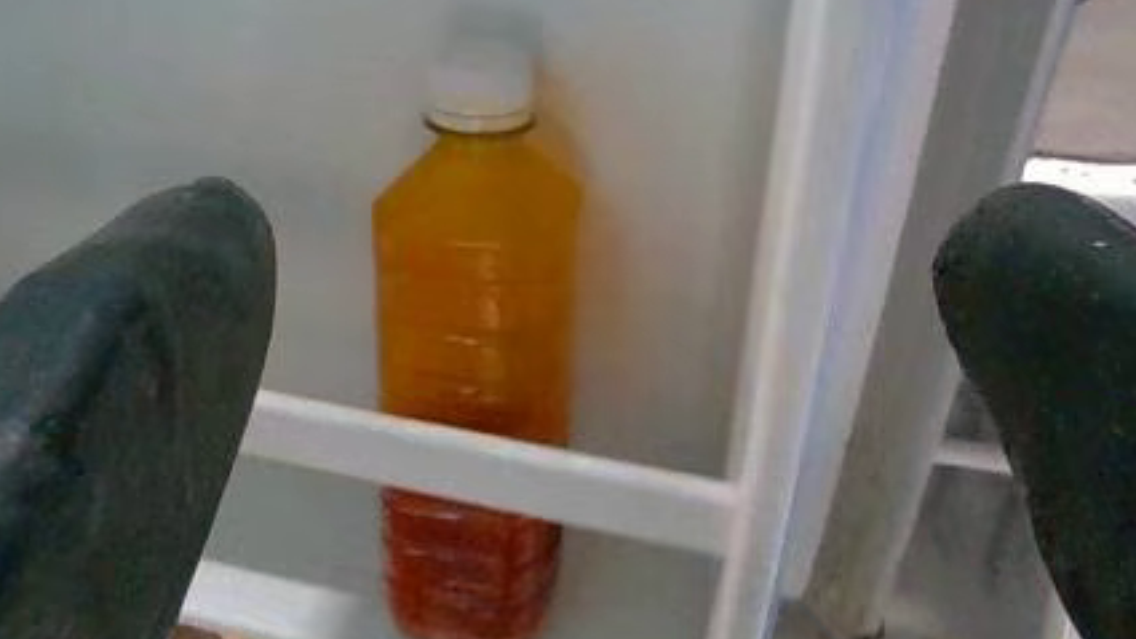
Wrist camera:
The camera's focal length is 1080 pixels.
> How wide is the white cap, so I know how far to open the claw? Answer in a sentence.
Side to side, the width of the white cap is about 29 millimetres.
